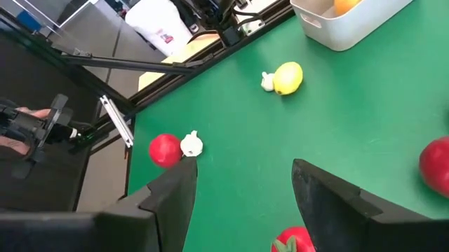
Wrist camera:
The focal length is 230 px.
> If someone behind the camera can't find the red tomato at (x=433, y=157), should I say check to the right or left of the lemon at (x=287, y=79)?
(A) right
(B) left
(A) right
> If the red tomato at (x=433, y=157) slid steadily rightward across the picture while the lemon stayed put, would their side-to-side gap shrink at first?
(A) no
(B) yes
(A) no
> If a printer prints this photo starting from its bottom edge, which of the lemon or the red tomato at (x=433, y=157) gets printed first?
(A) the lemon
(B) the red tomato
(B) the red tomato
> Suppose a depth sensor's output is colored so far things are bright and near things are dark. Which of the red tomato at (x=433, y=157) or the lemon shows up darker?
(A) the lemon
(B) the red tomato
(B) the red tomato
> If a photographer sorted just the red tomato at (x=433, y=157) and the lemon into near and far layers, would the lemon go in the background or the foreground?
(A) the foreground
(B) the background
(B) the background
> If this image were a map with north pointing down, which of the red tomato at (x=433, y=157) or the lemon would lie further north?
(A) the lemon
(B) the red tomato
(B) the red tomato
